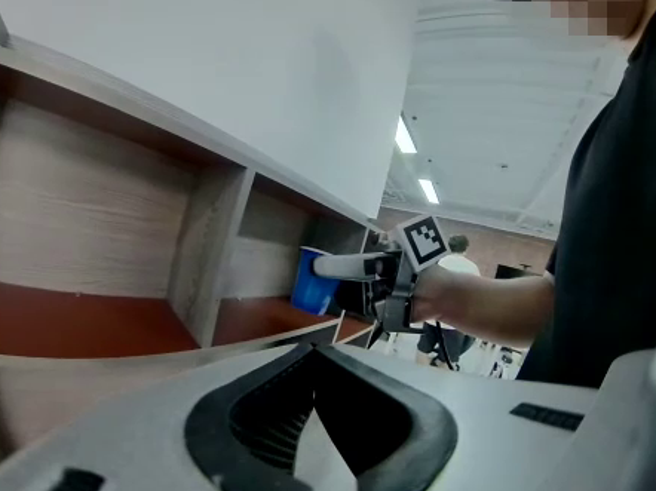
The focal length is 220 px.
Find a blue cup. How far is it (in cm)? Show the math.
Location: (312, 297)
Endpoints: (297, 278), (337, 285)
Size in pixels = sqrt((337 - 297)**2 + (285 - 278)**2) = 41 px
True size ~ 5.0 cm
Depth = focal length * true size / size in pixels = 220 * 5.0 / 41 = 26.8 cm
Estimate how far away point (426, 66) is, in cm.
155.6
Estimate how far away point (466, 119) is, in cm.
201.4
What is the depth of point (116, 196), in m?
0.23
